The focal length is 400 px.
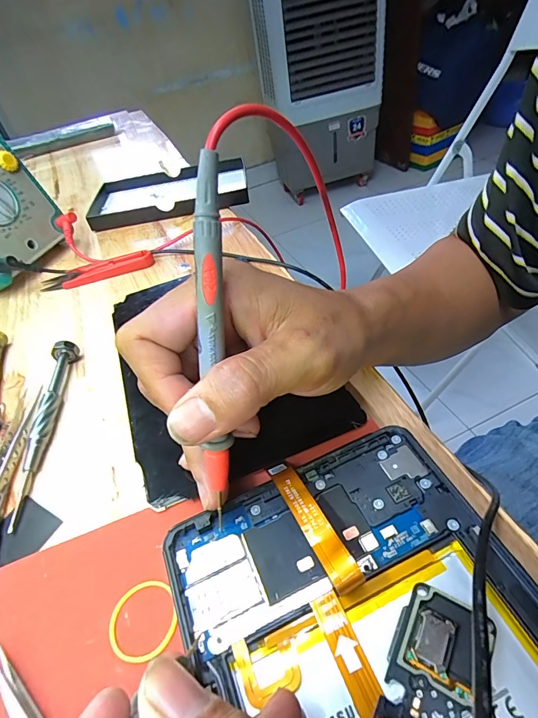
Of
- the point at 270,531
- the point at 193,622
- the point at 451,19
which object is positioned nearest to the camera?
the point at 193,622

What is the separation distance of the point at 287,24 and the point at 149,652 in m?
2.003

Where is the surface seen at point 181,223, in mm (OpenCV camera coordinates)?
(-92, -143, 423)

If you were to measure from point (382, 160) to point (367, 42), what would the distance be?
0.645m

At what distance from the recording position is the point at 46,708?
14.3cm

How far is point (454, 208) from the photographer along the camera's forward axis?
100.7 centimetres

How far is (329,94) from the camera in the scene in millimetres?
1769

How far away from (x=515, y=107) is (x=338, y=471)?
119.0 cm

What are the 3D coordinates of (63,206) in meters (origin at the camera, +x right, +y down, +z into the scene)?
(-0.263, -0.194, 0.510)

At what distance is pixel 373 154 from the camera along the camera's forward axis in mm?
2119

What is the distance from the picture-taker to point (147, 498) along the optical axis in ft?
0.634

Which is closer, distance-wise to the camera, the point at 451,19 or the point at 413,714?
the point at 413,714

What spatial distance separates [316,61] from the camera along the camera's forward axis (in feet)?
5.523

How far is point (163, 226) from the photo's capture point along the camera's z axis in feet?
1.399

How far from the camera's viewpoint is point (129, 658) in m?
0.150

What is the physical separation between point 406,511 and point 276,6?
6.387 ft

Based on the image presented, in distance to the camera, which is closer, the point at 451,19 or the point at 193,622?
the point at 193,622

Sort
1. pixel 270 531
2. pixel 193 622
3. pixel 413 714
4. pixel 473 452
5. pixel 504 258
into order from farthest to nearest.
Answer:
1. pixel 473 452
2. pixel 504 258
3. pixel 270 531
4. pixel 193 622
5. pixel 413 714

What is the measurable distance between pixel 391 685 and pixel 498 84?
1.234 meters

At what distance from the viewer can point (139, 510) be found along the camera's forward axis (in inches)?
7.56

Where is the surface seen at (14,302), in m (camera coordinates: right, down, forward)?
(-0.230, -0.051, 0.360)

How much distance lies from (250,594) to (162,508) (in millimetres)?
58

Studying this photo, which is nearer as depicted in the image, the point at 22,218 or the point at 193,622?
the point at 193,622
